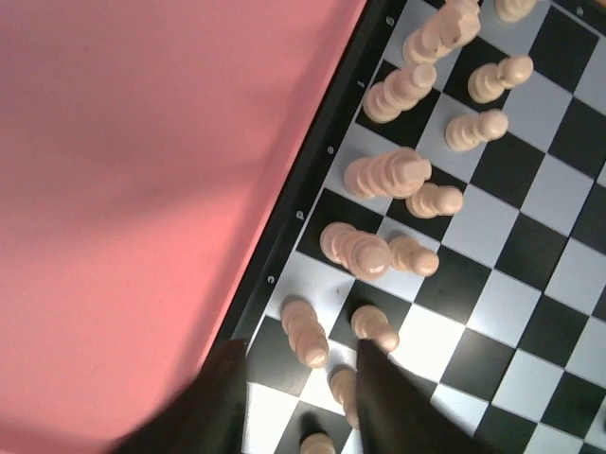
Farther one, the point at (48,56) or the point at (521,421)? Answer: I'd go with the point at (521,421).
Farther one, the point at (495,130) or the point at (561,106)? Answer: I'd go with the point at (561,106).
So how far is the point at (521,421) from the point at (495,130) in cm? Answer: 15.3 cm
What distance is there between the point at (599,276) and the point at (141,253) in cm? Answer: 23.1 cm or so.
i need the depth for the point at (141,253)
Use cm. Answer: 16.8 cm.
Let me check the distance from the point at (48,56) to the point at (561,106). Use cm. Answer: Looks like 23.7 cm.
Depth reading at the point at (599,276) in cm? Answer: Approximately 19.2 cm.
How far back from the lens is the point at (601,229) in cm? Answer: It's 19.0 cm away.
